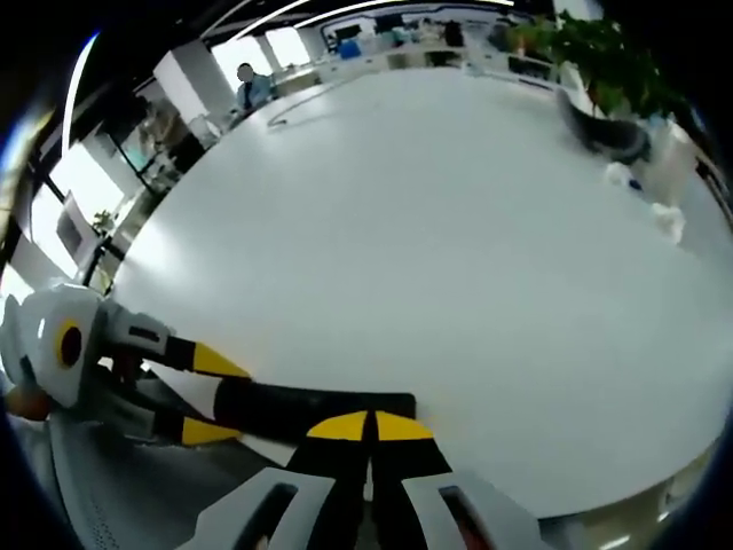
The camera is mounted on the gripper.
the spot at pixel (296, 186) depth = 28cm
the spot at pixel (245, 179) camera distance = 35cm
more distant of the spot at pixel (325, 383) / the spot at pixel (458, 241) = the spot at pixel (458, 241)
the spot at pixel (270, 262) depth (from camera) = 22cm
